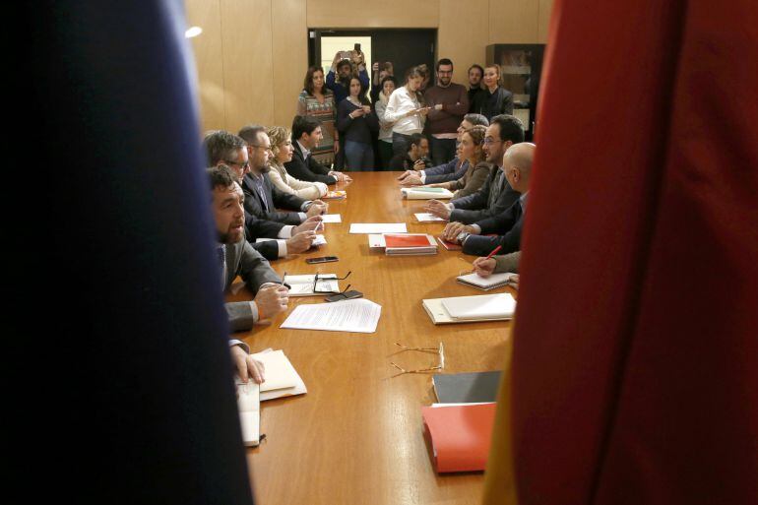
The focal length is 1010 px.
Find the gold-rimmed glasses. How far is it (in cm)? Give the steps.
Location: (421, 349)
Edge pixels: (390, 363), (444, 356)
Apparent span = sqrt((444 - 390)^2 + (363 - 356)^2) = 54 px
Real span: about 15.8 cm
Depth = focal length * real span / apparent span = 1010 * 15.8 / 54 = 295.5 cm
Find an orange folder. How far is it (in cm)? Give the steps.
Location: (460, 435)
Edge pixels: (454, 471), (465, 405)
Apparent span = sqrt((465 - 454)^2 + (471 - 405)^2) = 67 px
Real span: about 15.8 cm
Depth = focal length * real span / apparent span = 1010 * 15.8 / 67 = 238.2 cm
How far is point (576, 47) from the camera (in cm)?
155.0
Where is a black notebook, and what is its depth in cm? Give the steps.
Location: (467, 387)
Edge pixels: (434, 389), (499, 384)
Apparent span = sqrt((499 - 434)^2 + (389 - 384)^2) = 65 px
Real span: about 17.1 cm
Depth = focal length * real span / apparent span = 1010 * 17.1 / 65 = 265.7 cm
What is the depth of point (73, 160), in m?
1.36
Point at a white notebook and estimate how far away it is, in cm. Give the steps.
Location: (470, 309)
Edge pixels: (425, 310), (515, 307)
Apparent span = sqrt((515 - 425)^2 + (310 - 307)^2) = 90 px
Real span: about 28.2 cm
Depth = focal length * real span / apparent span = 1010 * 28.2 / 90 = 316.5 cm
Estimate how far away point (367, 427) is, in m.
2.52
